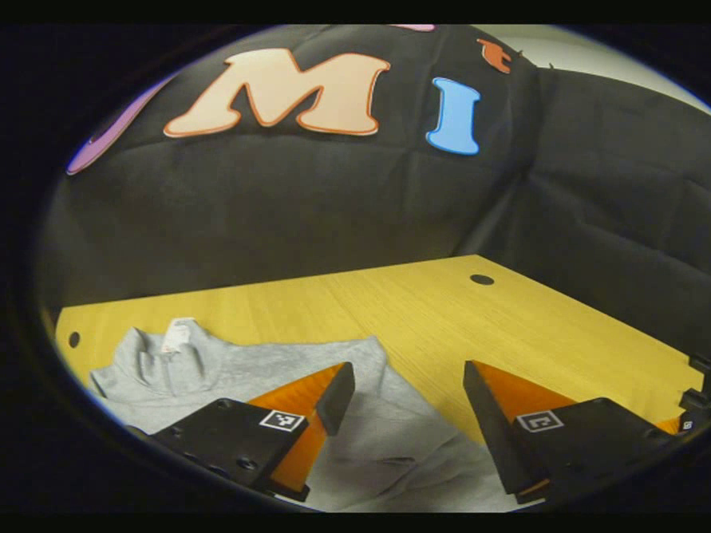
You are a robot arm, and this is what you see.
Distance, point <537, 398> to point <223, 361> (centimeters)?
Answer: 30.8 centimeters
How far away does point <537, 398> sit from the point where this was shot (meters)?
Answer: 0.076 meters
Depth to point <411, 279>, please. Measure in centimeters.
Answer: 51.6 centimeters
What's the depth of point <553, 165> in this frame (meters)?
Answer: 0.556 meters
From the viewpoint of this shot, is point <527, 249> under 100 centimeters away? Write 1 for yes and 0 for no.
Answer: 1
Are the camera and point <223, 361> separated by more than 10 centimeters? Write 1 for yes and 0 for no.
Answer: 1
